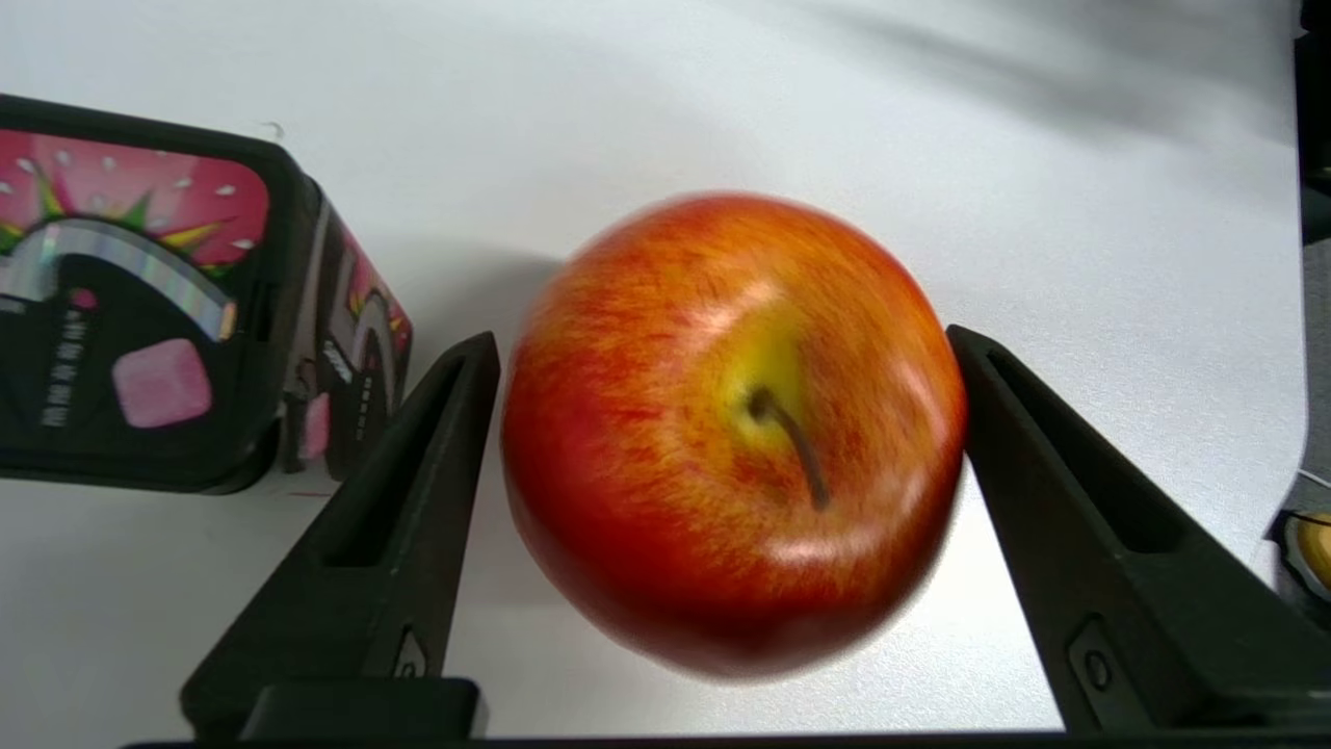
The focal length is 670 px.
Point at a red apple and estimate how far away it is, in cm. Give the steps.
Pixel: (729, 438)
Edge pixels: (674, 668), (790, 203)
Apparent span = √((790 − 674)² + (668 − 203)²) = 479 px
Physical span ≈ 7.1 cm
Depth = focal length × physical span ÷ apparent span = 670 × 7.1 ÷ 479 = 9.9 cm
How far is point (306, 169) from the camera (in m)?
0.160
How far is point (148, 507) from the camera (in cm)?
14.0
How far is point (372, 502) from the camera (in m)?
0.082
